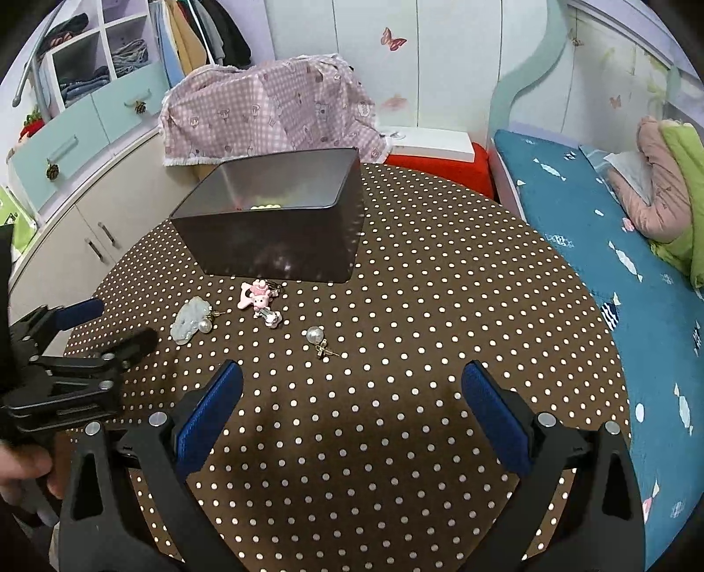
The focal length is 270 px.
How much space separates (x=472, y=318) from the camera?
0.17 metres

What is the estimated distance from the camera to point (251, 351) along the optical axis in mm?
176

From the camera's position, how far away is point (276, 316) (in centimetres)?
18.0

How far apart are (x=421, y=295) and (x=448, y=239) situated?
0.07 metres

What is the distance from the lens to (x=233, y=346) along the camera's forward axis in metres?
0.18

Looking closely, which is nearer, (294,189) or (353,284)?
(353,284)

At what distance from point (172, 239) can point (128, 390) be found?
0.626ft

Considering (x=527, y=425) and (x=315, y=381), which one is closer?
(x=527, y=425)

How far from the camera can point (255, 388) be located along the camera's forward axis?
0.518ft

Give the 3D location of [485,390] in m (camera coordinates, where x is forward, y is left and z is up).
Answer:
(0.086, -0.049, -0.038)

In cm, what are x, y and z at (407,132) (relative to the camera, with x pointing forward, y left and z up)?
(116.6, -27.5, 76.5)

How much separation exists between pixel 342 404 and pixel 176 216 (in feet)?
0.63

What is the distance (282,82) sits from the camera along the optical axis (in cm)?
67.4

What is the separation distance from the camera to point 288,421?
14.3 centimetres

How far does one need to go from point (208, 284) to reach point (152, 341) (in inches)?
3.31

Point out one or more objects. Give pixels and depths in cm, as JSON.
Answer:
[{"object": "dark box", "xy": [273, 246], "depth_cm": 18.4}]

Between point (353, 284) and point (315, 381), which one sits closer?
point (315, 381)

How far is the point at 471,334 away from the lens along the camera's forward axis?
0.17m
